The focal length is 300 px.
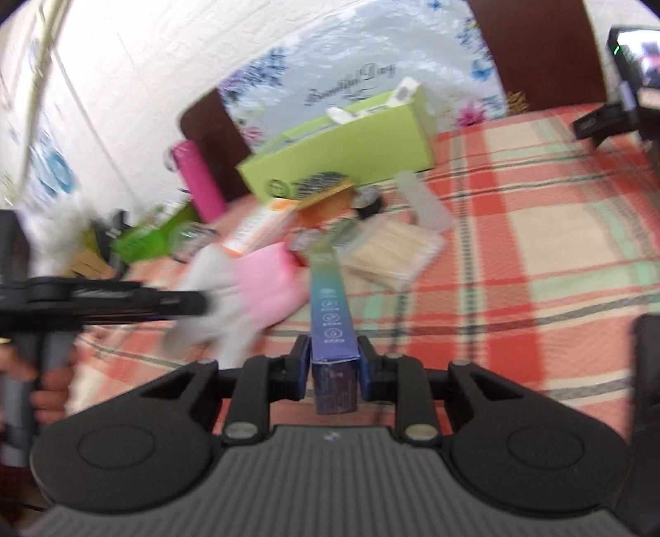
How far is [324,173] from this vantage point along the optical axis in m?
0.399

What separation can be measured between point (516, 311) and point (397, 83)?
0.416 meters

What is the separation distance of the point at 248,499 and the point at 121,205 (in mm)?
1188

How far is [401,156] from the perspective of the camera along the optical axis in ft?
1.166

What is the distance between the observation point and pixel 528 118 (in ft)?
1.135

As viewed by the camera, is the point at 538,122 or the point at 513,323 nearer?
the point at 513,323

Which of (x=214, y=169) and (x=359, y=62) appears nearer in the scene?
(x=359, y=62)

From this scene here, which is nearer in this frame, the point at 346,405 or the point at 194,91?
the point at 346,405

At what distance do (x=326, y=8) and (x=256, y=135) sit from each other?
0.946ft

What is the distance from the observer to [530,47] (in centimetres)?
30.3

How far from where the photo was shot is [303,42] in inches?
16.52

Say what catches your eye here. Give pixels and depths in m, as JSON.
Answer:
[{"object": "long blue-to-green gradient box", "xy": [330, 305], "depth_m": 0.146}]

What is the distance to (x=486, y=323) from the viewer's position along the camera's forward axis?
0.569 ft

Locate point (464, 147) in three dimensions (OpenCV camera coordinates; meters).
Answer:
(0.181, -0.162, 0.366)

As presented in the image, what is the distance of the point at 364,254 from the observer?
0.912 ft

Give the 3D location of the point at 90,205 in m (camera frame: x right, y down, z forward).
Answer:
(-1.028, -0.263, 0.993)

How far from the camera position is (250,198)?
633mm

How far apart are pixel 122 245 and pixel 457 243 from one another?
0.803m
